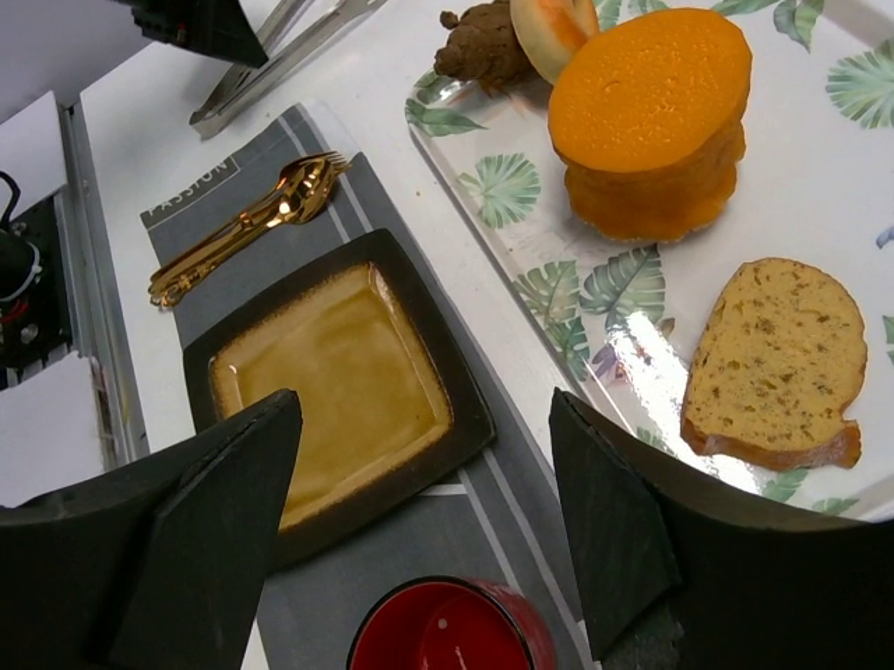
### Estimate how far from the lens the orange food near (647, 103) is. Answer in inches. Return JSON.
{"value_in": 12.1}

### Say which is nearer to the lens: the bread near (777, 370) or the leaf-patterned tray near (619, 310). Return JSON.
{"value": "bread"}

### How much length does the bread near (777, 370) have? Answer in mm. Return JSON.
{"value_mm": 118}

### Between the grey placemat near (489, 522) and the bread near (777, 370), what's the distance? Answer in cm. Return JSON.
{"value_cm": 18.4}

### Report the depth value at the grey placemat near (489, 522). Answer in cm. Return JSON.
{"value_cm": 33.4}

